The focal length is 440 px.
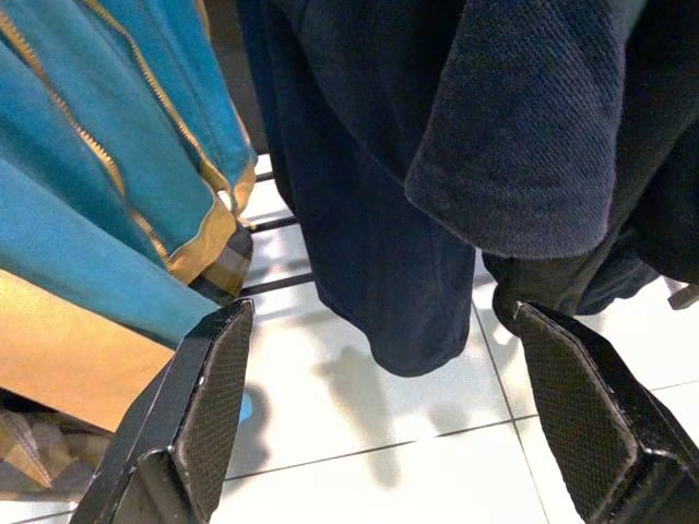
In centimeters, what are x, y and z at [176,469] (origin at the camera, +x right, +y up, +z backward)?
(-2.7, -3.3, -6.7)

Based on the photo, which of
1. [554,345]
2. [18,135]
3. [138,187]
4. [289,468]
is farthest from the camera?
[289,468]

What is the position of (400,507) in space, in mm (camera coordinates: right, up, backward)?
(76, -380, -655)

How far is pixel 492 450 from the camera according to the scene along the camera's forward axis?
0.682m

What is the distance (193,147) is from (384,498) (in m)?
0.565

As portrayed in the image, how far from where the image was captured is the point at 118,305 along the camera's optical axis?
0.277m

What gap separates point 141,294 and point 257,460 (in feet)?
1.670

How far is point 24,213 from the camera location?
0.719 ft

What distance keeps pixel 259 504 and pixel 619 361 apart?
2.376 ft

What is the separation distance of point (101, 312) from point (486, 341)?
2.124 feet

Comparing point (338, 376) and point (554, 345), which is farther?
point (338, 376)

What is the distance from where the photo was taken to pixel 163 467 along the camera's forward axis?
6.7cm

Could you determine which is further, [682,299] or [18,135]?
[682,299]

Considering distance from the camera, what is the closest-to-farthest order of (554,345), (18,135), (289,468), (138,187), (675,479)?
(675,479) < (554,345) < (18,135) < (138,187) < (289,468)

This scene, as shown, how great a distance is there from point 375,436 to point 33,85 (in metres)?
0.642

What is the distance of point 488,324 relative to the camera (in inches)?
30.78

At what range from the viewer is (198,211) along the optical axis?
0.459 m

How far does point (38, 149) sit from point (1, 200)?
0.192 ft

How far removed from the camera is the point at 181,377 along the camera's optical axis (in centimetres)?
7.8

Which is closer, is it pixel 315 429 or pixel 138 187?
pixel 138 187

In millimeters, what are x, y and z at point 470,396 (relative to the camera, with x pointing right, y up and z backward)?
(199, -237, -725)

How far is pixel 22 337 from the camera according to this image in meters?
0.216

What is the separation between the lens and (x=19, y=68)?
0.241m
